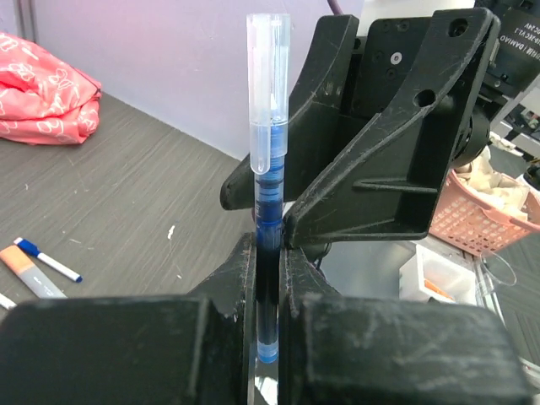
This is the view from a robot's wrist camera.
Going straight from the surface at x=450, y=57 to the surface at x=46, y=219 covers 58 cm.
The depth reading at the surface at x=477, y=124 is 22 cm.
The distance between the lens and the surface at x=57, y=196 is 56 cm.
